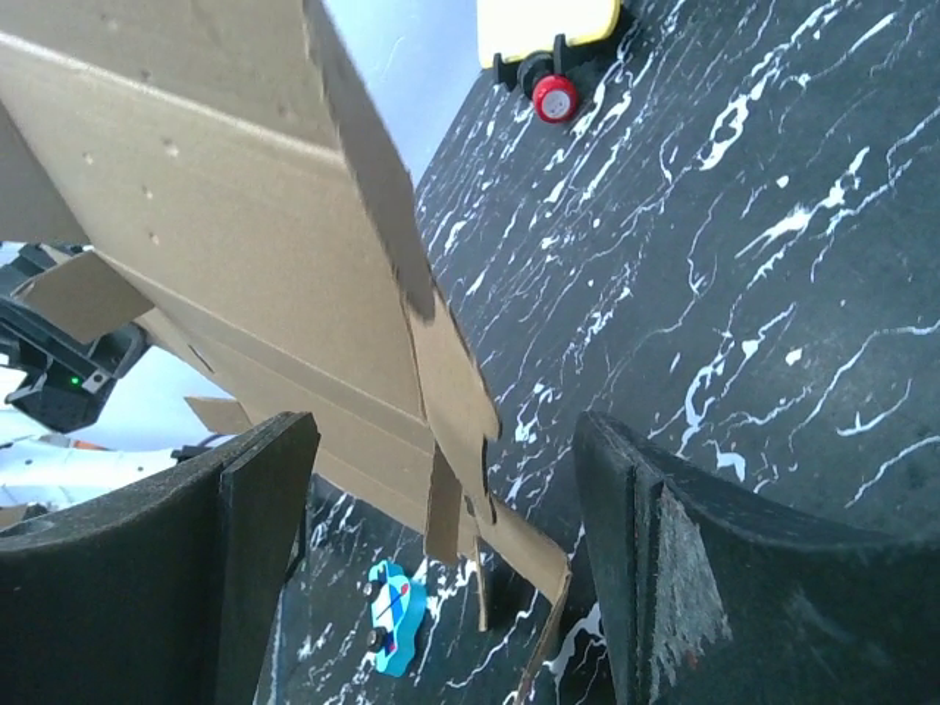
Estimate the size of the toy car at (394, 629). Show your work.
Actual span: about 7.4 cm
Opposite edges: (394, 564), (394, 676)
Span in the image = 676 - 564 = 112 px
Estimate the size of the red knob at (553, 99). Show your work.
Actual span: about 3.5 cm
Opposite edges: (533, 99), (576, 99)
Span in the image = 576 - 533 = 43 px
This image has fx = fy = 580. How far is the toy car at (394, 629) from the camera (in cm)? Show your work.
Distance = focal length * actual span / span in the image = 580 * 7.4 / 112 = 38.3 cm
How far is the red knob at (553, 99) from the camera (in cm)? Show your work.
Distance = focal length * actual span / span in the image = 580 * 3.5 / 43 = 47.2 cm
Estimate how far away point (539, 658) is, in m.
0.27
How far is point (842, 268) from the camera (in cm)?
22.1
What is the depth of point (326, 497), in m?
0.64
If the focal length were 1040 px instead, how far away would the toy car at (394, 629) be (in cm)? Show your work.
Distance = focal length * actual span / span in the image = 1040 * 7.4 / 112 = 68.7 cm
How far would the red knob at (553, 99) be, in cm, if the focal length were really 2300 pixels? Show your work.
Distance = focal length * actual span / span in the image = 2300 * 3.5 / 43 = 187.2 cm
